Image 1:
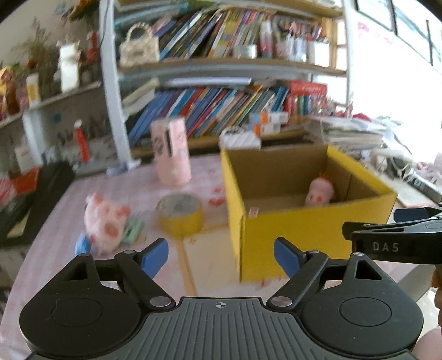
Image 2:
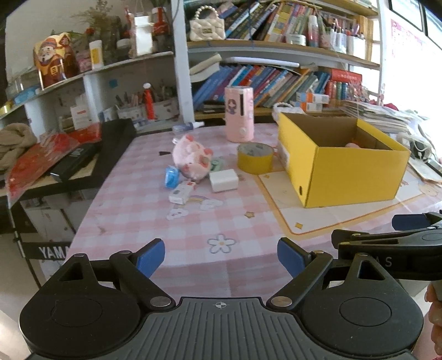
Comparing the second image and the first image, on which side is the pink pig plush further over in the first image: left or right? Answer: Left
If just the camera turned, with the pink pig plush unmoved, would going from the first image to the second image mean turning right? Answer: No
